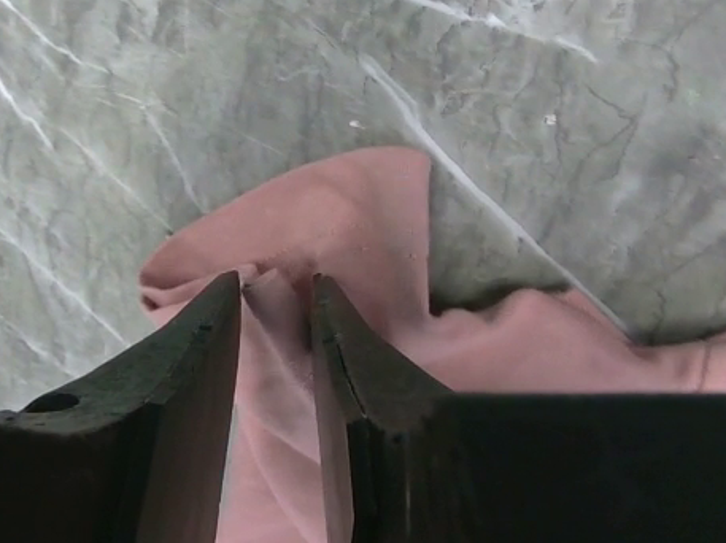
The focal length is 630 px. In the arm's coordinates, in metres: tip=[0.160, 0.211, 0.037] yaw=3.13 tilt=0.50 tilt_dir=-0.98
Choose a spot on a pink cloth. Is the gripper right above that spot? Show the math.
Pink cloth: pixel (343, 216)
Going straight down, the gripper lands at: (282, 275)
Error right in the image ~ 0.013 m
Error up in the image ~ 0.014 m
Image right, in the arm's axes = (cos(yaw), sin(yaw)) = (cos(3.13), sin(3.13)) = (-1.000, 0.012)
Image up, in the arm's axes = (-sin(yaw), cos(yaw)) = (-0.012, -1.000)
Move = error right * image right + error up * image up = 0.013 * (-1.000, 0.012) + 0.014 * (-0.012, -1.000) = (-0.013, -0.014) m
Target = tip + move = (0.160, 0.211) + (-0.013, -0.014) = (0.147, 0.197) m
Length of the move = sqrt((-0.013)**2 + (-0.014)**2) = 0.019 m
Lined up (within 0.02 m)? 0.019 < 0.02, so yes
